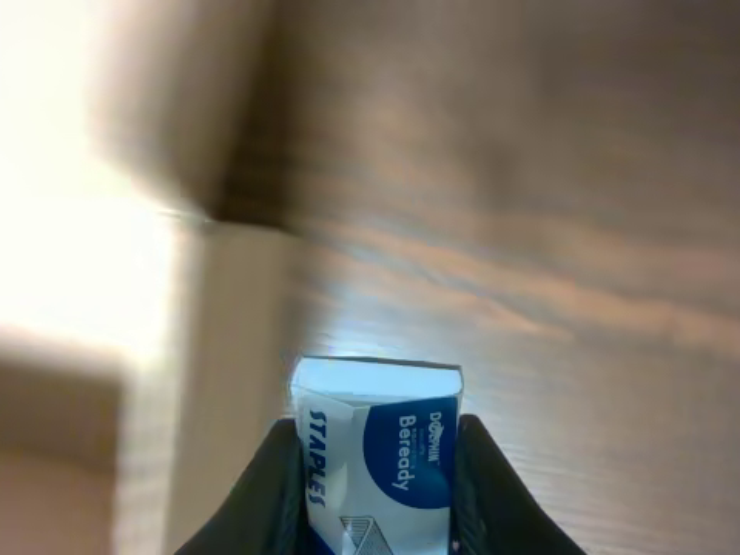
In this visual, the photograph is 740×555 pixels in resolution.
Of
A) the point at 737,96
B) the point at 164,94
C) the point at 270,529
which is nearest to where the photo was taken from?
the point at 270,529

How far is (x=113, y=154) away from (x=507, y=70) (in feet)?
0.610

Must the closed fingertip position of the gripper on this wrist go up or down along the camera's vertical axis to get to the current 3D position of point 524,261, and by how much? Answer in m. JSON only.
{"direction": "up", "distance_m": 0.041}

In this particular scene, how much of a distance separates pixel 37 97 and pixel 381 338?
204 mm

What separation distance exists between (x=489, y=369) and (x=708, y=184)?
0.387 feet

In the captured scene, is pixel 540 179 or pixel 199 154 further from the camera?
pixel 199 154

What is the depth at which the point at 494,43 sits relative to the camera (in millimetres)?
210

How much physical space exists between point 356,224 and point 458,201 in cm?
4.6

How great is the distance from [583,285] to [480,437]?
0.158 meters

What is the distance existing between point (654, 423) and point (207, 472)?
7.57 inches

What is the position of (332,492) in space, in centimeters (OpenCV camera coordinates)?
(-0.5, 2.9, 6.7)

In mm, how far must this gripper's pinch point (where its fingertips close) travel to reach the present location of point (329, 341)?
138

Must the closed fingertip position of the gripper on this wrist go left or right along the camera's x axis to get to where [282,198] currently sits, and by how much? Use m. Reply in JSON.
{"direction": "left", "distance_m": 0.040}

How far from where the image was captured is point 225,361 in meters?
0.224

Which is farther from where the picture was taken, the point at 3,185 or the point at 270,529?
the point at 3,185

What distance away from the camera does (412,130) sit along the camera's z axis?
218 mm

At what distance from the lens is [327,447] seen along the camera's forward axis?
7.5 cm

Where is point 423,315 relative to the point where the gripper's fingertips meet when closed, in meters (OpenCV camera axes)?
(0.023, -0.018, 0.129)

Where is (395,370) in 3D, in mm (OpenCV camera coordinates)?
(4, 15, 79)

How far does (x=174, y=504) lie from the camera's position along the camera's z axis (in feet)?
0.668

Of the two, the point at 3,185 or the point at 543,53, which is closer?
the point at 543,53

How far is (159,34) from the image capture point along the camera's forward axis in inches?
9.08

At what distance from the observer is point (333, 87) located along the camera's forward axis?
0.221 meters

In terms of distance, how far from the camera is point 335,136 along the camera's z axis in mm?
223

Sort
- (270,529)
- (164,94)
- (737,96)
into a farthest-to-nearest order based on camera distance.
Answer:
(164,94) → (737,96) → (270,529)

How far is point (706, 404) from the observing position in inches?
8.24

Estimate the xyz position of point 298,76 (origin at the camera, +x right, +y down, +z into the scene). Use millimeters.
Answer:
(-32, -90, 223)
